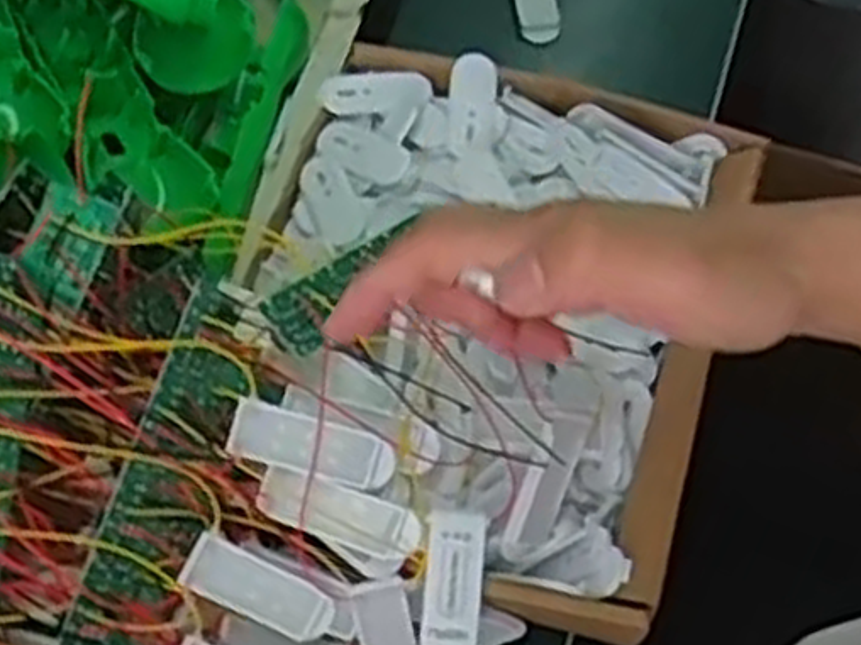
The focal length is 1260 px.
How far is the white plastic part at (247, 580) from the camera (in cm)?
45.3
